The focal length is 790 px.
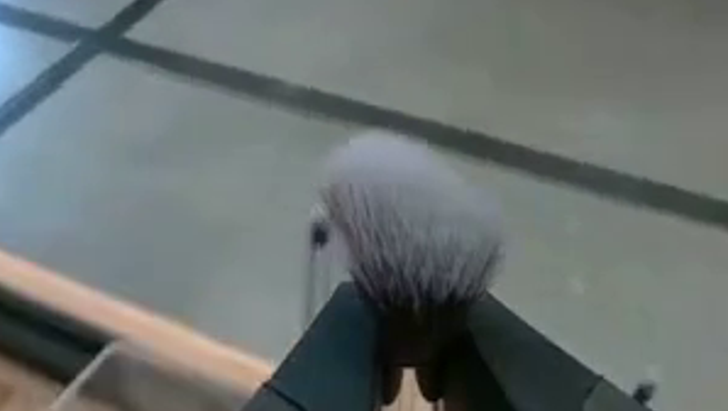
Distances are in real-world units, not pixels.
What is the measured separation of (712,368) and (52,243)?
1170 mm

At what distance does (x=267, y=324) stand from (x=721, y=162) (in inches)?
38.54

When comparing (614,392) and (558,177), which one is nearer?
(614,392)

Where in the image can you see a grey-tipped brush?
[411, 231]

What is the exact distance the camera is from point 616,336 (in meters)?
1.333

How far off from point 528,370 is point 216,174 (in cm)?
156.0

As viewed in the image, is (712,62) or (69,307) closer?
(69,307)

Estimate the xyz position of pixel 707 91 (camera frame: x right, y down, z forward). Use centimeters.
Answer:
(77.0, -25.6, 179.3)

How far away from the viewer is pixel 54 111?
1.745 metres

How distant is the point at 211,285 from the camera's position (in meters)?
1.407

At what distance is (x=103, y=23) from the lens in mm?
1993

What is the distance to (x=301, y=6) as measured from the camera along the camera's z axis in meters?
2.042

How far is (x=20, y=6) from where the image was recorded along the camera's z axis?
2.053 metres

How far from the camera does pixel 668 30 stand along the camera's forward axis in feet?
6.445

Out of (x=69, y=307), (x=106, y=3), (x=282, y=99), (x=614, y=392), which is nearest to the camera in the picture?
(x=614, y=392)

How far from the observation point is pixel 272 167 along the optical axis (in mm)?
1616

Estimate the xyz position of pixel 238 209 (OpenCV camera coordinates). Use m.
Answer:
(-0.244, 0.006, 1.538)

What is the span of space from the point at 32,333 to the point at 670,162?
1538 mm
